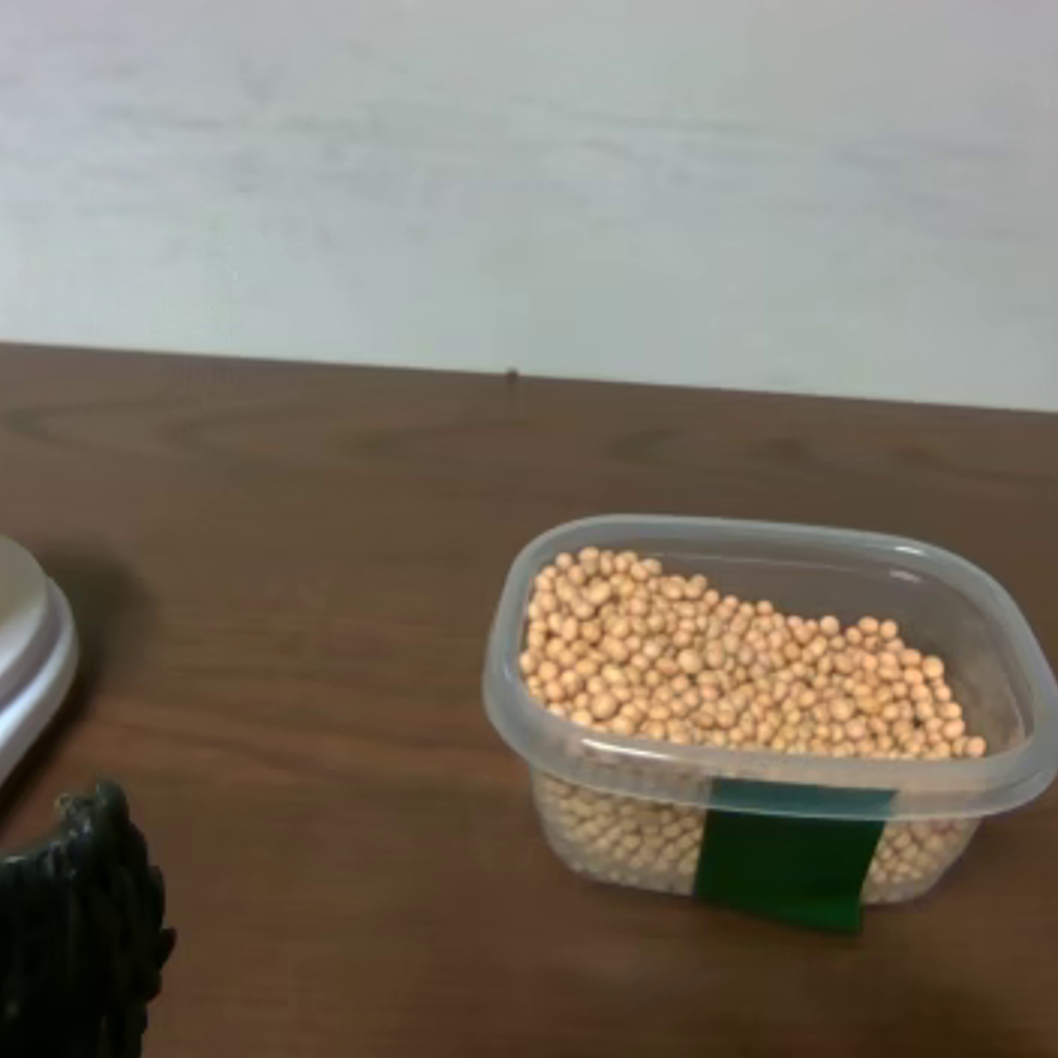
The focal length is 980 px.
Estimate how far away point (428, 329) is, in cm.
59.5
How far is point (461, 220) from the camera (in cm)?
56.2
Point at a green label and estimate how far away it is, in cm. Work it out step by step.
Location: (782, 861)
Endpoints: (705, 829), (870, 862)
Size in the image = √((870 - 705)² + (862 - 829)²) = 168 px
Actual size ≈ 4.6 cm
Depth = focal length · actual size / size in the image = 980 · 4.6 / 168 = 26.8 cm
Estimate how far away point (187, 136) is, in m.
0.54
